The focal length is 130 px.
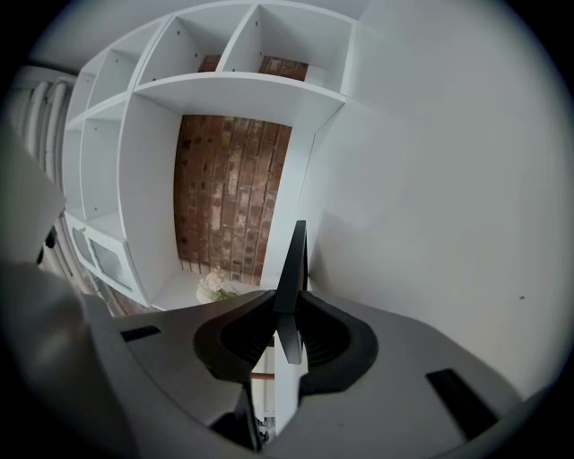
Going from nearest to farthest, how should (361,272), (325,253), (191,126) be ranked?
(361,272), (325,253), (191,126)

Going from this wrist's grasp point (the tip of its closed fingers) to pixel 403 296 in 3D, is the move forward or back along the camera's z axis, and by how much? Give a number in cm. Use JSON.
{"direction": "back", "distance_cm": 2.7}

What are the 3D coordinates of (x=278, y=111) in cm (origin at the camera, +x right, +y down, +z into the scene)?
(-2.5, -31.6, 30.7)

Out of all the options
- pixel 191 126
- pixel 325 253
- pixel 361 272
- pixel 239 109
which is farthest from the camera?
pixel 191 126

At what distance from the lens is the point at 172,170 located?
422 millimetres

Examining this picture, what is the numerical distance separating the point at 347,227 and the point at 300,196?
0.34 meters

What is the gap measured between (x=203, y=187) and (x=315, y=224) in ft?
1.72

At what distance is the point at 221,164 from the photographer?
507 mm

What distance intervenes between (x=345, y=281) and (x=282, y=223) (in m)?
0.39

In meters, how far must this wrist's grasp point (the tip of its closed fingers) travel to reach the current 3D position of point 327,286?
0.12

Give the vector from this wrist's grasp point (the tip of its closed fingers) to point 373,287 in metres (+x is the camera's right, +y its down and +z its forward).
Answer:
(0.090, 0.006, 0.005)

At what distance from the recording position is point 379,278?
0.352ft

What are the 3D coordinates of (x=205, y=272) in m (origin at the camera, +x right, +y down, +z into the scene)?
(-0.474, 0.271, 0.696)

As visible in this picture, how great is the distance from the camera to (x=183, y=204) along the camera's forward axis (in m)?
0.55

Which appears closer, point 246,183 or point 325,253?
point 325,253

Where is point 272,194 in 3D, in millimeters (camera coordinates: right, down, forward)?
(-66, -138, 568)

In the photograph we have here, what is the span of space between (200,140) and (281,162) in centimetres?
36.5

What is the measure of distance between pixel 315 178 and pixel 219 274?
0.43 m

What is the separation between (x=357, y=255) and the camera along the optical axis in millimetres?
146

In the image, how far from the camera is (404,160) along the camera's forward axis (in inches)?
3.73

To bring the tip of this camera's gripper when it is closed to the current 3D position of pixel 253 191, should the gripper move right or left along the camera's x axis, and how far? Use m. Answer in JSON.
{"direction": "left", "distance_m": 0.139}

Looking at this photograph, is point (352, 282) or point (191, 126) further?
point (191, 126)

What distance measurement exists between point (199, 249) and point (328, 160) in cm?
71.9

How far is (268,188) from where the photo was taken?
559 mm

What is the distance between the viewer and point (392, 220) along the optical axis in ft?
0.35

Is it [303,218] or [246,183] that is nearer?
[303,218]

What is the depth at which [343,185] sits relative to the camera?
204 mm
